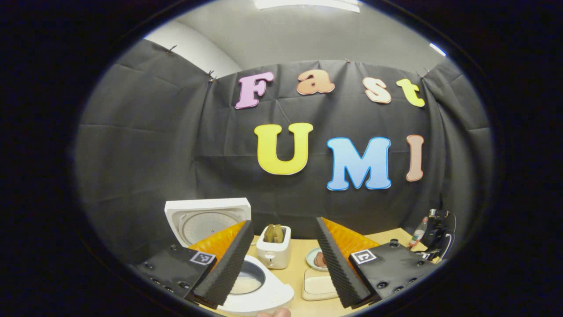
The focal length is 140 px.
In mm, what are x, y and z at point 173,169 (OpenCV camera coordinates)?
(-724, 66, 732)

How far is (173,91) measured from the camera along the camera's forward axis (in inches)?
26.09

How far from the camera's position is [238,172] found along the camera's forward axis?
84.1 centimetres

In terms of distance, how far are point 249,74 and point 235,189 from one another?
1.042 metres

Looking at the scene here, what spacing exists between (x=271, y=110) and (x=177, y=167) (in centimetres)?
77.1

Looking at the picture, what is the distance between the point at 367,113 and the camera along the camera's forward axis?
0.675m

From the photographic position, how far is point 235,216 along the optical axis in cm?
37.9

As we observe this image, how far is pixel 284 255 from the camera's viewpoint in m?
0.468

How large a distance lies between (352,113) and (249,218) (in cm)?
79.0

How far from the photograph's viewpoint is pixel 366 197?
669mm

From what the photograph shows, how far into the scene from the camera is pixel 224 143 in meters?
0.897

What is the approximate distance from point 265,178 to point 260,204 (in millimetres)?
192

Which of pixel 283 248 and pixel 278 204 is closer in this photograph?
pixel 283 248

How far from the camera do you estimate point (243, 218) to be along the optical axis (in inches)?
15.56

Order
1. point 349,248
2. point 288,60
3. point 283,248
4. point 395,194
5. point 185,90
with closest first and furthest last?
point 349,248 < point 283,248 < point 395,194 < point 185,90 < point 288,60

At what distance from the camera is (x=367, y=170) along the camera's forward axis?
0.659 meters

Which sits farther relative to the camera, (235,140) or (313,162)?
(235,140)

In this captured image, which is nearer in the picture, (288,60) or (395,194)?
(395,194)

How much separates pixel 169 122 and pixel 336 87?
113.7cm

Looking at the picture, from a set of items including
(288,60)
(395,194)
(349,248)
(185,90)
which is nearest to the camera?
(349,248)

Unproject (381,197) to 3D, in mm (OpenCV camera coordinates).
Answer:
(573, 243, 642)

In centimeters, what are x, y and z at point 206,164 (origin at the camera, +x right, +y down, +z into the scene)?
(-53.7, 3.5, 89.5)

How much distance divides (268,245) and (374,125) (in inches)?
34.45
